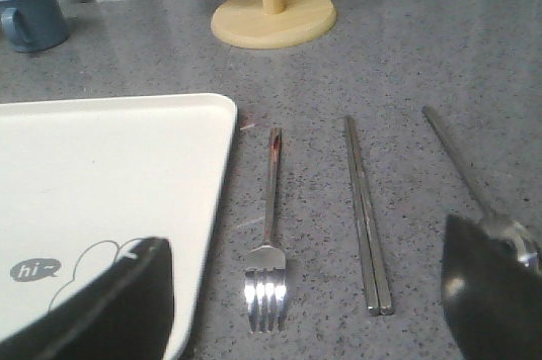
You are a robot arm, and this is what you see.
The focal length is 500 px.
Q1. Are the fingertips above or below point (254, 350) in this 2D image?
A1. above

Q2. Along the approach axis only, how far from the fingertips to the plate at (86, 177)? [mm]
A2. 251 mm

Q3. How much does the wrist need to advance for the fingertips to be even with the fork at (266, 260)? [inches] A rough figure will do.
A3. 6 in

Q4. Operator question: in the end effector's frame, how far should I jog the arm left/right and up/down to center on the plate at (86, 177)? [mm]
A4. left: 170 mm / down: 97 mm

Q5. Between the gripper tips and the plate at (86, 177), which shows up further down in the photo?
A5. the gripper tips

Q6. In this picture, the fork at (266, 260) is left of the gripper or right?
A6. left

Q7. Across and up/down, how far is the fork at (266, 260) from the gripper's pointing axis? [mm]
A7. left: 24 mm / down: 105 mm

